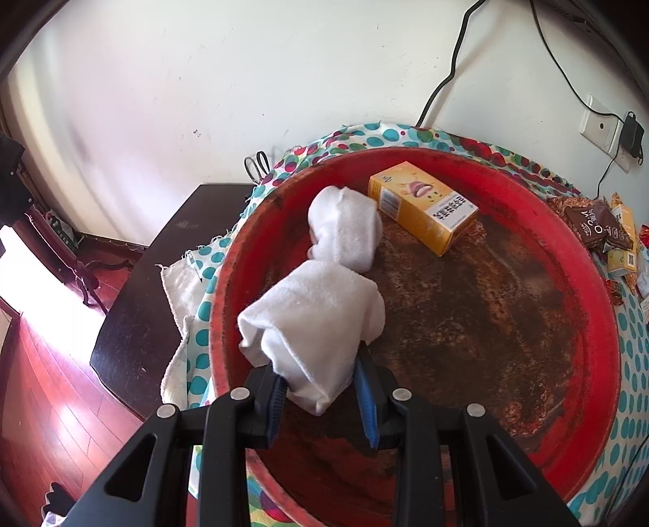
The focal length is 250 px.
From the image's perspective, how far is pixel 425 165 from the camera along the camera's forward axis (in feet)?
0.723

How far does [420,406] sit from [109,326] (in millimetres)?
490

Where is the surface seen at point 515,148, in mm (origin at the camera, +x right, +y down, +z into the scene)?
(321, -217, 272)

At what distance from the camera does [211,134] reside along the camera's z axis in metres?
0.425

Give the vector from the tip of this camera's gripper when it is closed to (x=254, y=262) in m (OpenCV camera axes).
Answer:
(-0.043, -0.046, 0.028)

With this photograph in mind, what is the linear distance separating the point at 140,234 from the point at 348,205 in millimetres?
1098

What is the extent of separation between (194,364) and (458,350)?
27.7 cm

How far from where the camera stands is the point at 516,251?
18.3 centimetres

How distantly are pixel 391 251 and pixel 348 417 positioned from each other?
0.125 meters

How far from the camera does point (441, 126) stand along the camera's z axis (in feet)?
0.996

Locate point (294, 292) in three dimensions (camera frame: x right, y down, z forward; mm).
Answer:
(-11, 5, 104)

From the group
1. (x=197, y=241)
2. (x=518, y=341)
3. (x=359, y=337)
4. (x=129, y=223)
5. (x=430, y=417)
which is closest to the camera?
(x=430, y=417)

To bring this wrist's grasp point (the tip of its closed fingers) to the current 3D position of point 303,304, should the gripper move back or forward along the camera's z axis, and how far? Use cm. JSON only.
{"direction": "back", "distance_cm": 3.1}

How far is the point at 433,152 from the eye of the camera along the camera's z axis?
0.213 m

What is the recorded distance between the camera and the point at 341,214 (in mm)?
149

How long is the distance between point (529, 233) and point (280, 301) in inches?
10.45

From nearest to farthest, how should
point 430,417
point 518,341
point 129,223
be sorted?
1. point 430,417
2. point 518,341
3. point 129,223

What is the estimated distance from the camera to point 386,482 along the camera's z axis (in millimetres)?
99

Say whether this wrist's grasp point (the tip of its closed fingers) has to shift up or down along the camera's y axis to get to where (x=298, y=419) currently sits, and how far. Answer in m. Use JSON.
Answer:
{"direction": "down", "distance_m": 0.043}

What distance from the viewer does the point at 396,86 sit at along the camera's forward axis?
274 mm

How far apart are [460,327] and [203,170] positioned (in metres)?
0.602

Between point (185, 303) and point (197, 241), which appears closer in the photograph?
point (185, 303)

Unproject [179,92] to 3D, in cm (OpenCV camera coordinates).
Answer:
(-29.1, -38.7, 34.0)

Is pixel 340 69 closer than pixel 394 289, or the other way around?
pixel 394 289

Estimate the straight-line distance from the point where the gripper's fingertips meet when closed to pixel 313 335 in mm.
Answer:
41

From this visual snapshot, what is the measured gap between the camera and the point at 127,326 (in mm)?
325

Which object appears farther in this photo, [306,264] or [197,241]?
[197,241]
